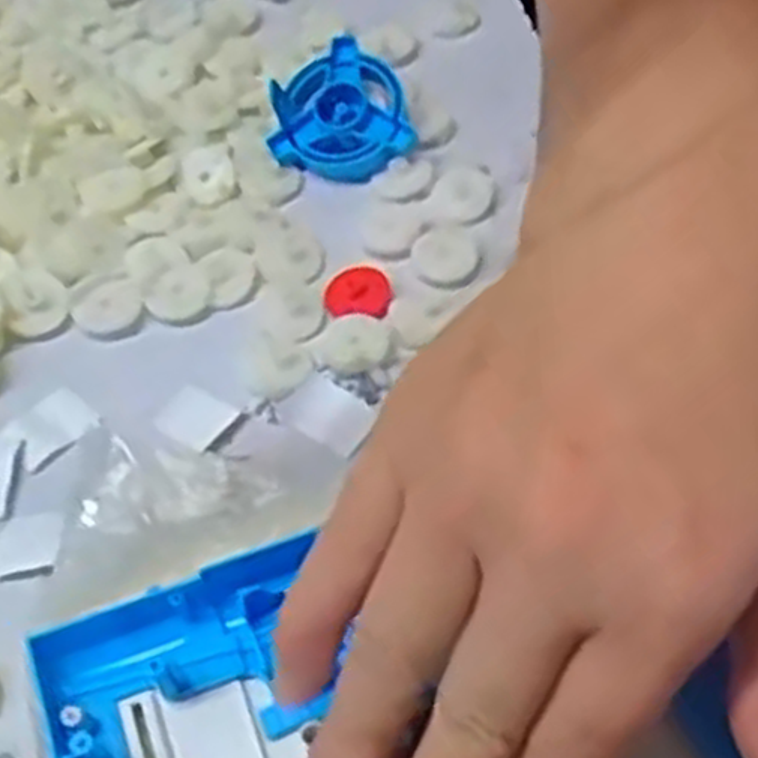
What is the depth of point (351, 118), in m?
0.405
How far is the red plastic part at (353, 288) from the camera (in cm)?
38.0
